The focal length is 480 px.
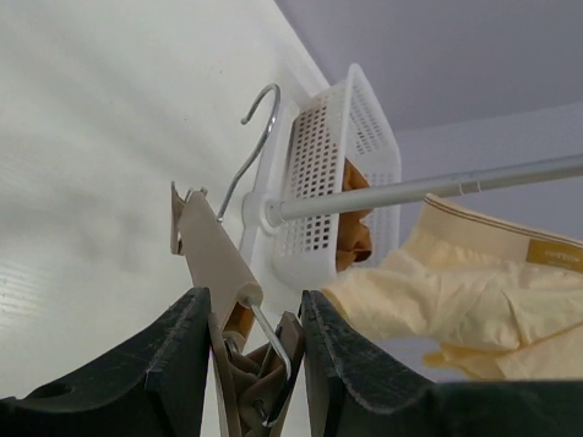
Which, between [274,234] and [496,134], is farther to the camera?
[496,134]

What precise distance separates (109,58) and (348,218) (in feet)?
1.370

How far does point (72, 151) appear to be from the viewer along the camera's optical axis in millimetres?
376

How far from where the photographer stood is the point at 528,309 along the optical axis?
41.5 cm

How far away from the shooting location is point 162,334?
103 mm

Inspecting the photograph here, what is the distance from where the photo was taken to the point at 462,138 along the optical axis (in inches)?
37.57

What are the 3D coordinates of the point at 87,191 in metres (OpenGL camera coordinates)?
(-0.166, 0.022, -0.384)

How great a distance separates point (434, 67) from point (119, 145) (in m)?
0.602

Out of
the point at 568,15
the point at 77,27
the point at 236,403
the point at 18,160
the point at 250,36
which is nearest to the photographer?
the point at 236,403

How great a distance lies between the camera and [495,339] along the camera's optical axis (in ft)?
1.365

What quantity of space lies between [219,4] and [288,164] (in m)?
0.227

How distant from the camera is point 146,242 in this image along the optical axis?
43.8 centimetres

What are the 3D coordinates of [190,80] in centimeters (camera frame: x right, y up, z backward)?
(-10.9, 14.8, -52.1)

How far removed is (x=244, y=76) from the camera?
0.624 meters

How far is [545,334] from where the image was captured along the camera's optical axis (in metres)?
0.412

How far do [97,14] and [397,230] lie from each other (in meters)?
0.570

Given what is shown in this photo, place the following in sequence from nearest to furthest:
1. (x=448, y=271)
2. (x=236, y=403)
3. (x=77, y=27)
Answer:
(x=236, y=403) → (x=77, y=27) → (x=448, y=271)

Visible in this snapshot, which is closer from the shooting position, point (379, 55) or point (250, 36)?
point (250, 36)

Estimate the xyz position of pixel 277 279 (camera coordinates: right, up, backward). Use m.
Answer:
(-0.020, -0.084, -0.650)

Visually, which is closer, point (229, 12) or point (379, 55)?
point (229, 12)

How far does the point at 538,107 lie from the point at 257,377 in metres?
0.926

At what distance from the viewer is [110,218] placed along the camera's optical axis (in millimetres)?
403

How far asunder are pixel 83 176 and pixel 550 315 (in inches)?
16.11
